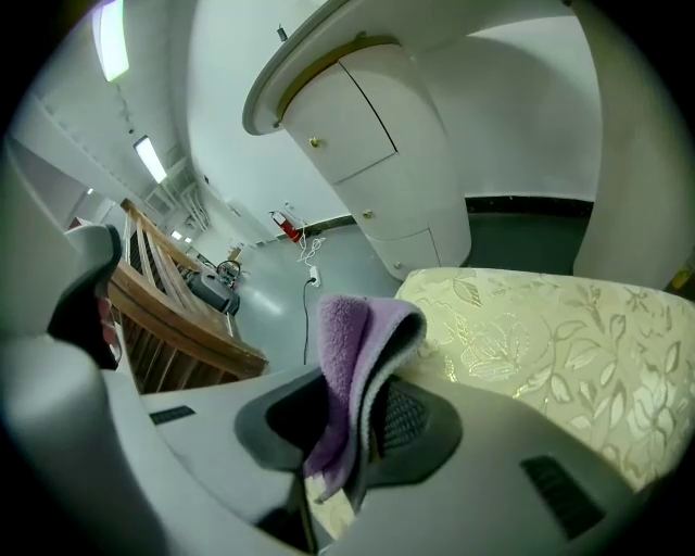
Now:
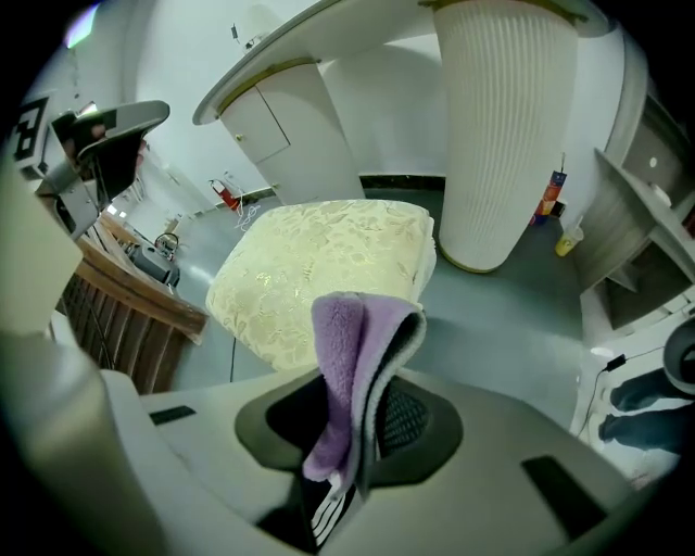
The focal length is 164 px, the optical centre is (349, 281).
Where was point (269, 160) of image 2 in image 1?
[358, 177]
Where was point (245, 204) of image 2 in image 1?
[308, 236]
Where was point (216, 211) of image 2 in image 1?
[277, 242]
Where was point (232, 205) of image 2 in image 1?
[294, 237]
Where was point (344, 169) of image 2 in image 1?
[454, 186]
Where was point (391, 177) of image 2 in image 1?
[490, 198]
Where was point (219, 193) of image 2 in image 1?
[280, 225]
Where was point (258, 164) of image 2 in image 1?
[338, 185]
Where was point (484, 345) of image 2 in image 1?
out of view
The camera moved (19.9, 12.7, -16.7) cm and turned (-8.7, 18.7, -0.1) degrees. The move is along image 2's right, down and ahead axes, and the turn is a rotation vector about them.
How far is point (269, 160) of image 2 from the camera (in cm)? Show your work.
In image 1: (358, 177)
Lens distortion: too large to triangulate
Depth ≈ 46.7 cm
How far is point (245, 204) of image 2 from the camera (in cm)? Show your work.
In image 1: (308, 236)
Lens distortion: too large to triangulate
Depth ≈ 165.7 cm
